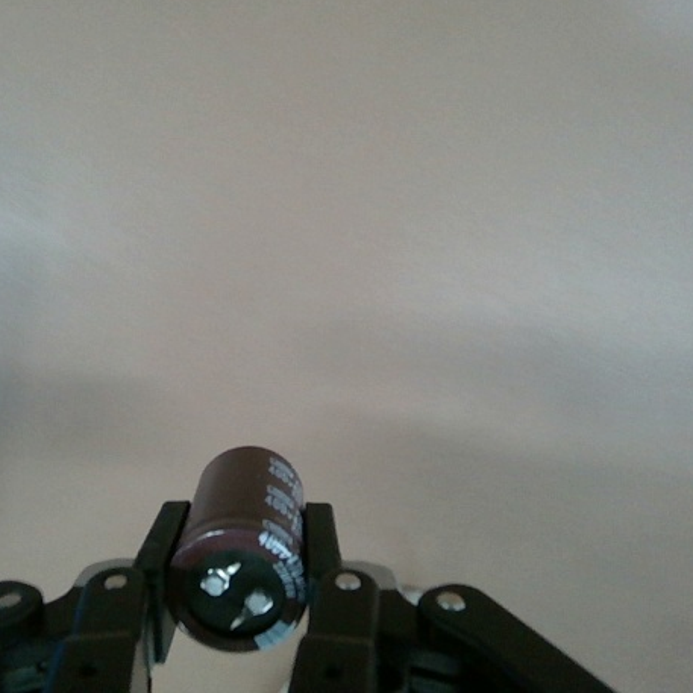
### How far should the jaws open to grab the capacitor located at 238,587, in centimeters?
It measures about 2.6 cm.

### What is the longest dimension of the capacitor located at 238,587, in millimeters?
Approximately 49 mm.

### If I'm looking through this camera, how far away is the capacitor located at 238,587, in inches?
Depth: 4.7 in.

